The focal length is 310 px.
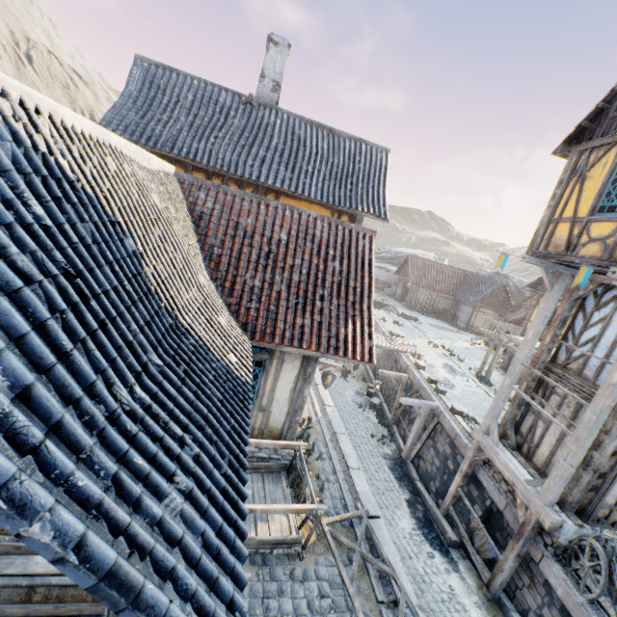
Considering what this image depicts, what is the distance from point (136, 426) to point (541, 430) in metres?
11.4

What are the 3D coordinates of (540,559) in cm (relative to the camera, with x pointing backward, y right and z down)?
(-770, 578, 626)

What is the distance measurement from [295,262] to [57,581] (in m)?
6.56

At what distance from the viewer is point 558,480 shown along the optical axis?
24.8 ft

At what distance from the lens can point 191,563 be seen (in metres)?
1.87

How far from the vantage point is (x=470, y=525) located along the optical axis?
978 cm

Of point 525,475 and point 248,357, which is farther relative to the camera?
point 525,475

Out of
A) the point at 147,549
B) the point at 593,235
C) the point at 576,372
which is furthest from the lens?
the point at 576,372

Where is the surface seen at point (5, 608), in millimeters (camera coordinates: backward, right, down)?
(-1881, -1849, 1831)

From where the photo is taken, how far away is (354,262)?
27.6 feet

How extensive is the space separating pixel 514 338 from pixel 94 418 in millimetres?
21186

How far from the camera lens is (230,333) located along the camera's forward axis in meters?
5.73

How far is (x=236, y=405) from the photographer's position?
4.01 metres

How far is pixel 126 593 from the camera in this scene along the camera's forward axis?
4.63ft

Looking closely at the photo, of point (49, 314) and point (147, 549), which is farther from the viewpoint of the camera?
point (49, 314)

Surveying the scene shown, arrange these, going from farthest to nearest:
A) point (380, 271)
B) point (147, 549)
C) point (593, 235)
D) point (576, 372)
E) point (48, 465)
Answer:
1. point (380, 271)
2. point (576, 372)
3. point (593, 235)
4. point (147, 549)
5. point (48, 465)

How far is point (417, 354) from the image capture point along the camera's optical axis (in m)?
19.6

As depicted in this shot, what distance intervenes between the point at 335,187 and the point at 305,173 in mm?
1287

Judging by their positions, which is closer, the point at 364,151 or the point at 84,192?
the point at 84,192

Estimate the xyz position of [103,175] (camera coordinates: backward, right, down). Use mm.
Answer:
(-3436, -2281, -1476)

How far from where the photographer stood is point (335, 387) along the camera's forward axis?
20031 mm

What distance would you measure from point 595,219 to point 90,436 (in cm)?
1021

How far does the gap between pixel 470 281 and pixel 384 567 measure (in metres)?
35.2
